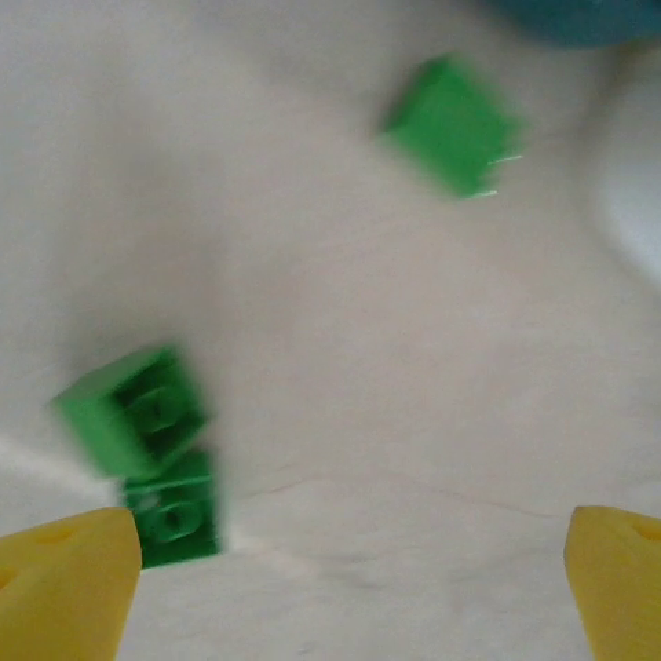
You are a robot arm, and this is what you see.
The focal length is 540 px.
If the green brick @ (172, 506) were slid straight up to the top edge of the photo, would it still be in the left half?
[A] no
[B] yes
B
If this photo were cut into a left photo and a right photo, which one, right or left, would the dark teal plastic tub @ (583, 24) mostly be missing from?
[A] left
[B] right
A
